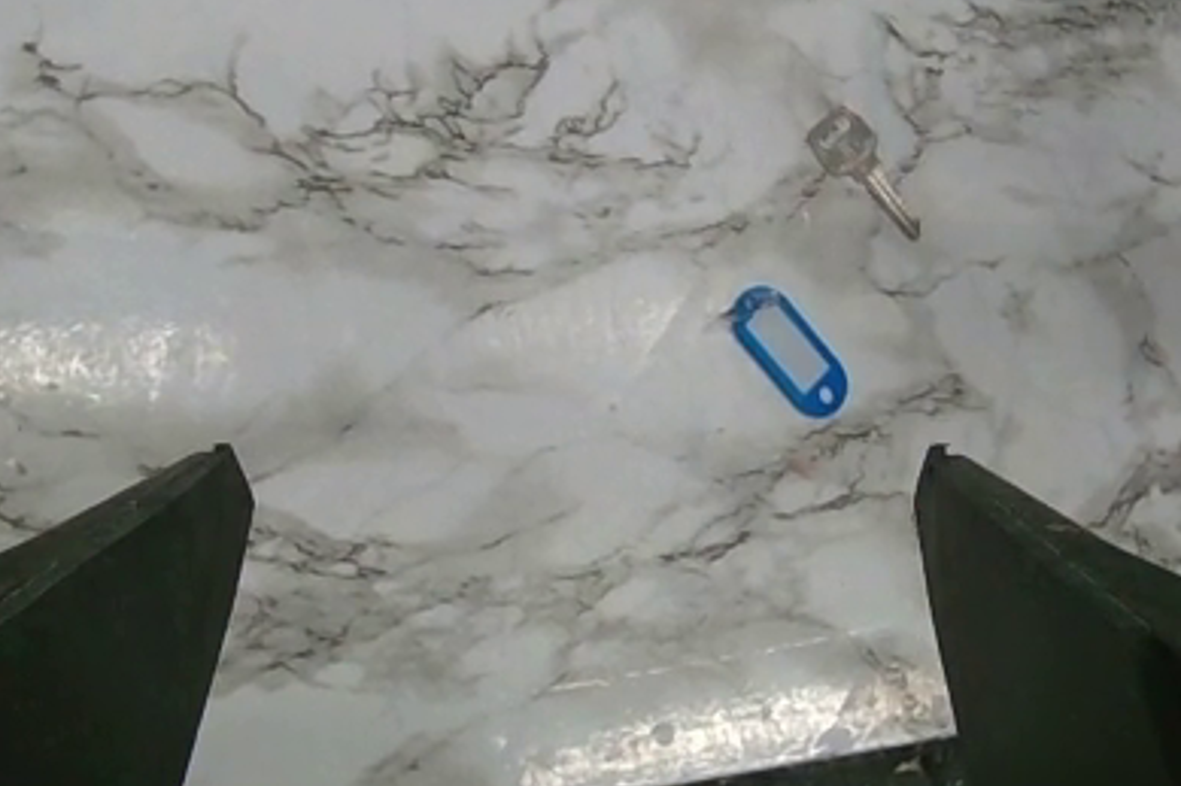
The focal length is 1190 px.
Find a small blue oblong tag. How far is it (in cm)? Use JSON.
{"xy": [766, 323], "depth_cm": 38.7}
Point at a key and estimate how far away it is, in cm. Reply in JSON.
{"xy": [842, 138], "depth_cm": 40.9}
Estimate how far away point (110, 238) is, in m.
0.323
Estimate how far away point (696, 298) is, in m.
0.380
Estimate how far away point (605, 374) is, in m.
0.365
